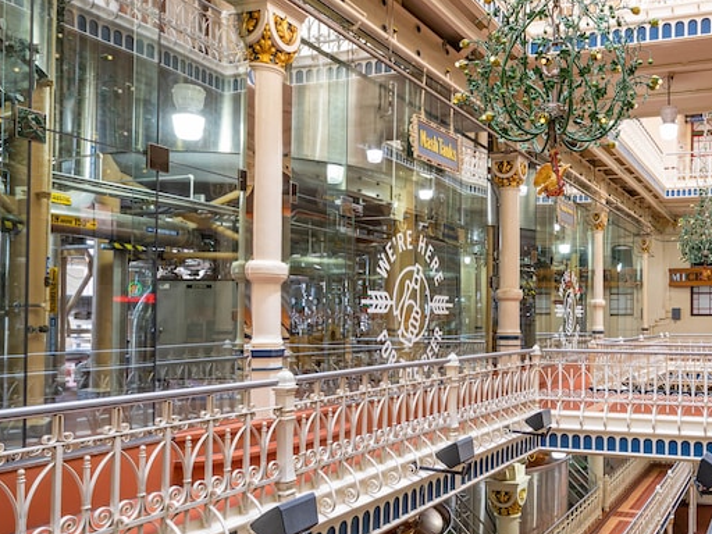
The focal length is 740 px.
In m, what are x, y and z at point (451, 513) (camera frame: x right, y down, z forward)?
(1.49, 3.78, 11.35)

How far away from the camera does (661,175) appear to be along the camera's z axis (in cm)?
1983

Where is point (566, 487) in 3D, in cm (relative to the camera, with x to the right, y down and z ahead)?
(423, 442, 1440)

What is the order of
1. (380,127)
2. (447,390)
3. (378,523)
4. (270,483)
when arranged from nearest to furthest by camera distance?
(270,483) < (378,523) < (447,390) < (380,127)

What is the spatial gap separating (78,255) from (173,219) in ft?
2.89

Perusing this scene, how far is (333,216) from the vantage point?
7.57 m

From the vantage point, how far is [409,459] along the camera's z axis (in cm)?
616

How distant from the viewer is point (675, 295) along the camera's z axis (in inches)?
1076

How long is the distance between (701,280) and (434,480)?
22867 millimetres

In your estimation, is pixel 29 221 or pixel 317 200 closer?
pixel 29 221

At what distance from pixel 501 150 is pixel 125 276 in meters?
6.85

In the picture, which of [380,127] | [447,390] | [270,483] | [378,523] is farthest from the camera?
[380,127]

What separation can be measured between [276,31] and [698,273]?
2417 centimetres

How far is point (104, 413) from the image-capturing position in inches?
235

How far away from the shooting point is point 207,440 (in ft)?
13.8

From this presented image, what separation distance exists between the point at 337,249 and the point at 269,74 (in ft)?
6.77

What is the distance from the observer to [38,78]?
5.31 m

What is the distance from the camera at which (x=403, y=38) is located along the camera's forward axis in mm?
8432

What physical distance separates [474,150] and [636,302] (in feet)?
46.1

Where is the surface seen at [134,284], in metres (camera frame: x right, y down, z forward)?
(-1.60, 0.12, 5.87)

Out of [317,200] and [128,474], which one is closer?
[128,474]

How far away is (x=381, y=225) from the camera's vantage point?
842 cm

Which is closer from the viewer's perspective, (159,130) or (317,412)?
(317,412)
